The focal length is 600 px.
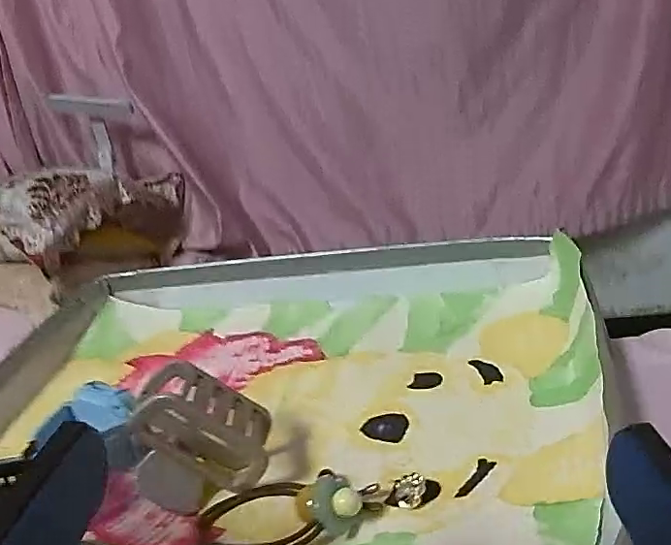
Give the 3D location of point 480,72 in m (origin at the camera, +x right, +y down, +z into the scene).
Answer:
(0.290, -0.402, 1.128)

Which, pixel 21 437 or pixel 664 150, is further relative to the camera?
pixel 664 150

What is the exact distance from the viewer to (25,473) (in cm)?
8.6

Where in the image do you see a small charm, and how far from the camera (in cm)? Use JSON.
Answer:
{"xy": [411, 490], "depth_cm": 23.1}

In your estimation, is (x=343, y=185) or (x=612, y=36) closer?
(x=612, y=36)

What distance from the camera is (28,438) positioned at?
12.56 inches

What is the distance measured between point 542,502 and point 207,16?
123.1 cm

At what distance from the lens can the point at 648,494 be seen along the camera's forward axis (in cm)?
8.6

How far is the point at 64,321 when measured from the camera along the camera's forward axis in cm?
41.1

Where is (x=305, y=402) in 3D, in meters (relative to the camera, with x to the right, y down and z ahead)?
(-0.016, 0.069, 0.310)

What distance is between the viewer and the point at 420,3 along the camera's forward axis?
1.090 metres

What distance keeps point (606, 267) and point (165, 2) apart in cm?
115.1

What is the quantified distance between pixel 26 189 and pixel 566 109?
1096mm

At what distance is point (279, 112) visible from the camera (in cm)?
126.4

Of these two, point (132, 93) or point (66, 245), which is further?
point (132, 93)

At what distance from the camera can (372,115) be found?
1.227m

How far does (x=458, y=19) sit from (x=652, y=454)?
1.148 meters

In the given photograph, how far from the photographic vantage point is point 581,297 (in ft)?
0.968
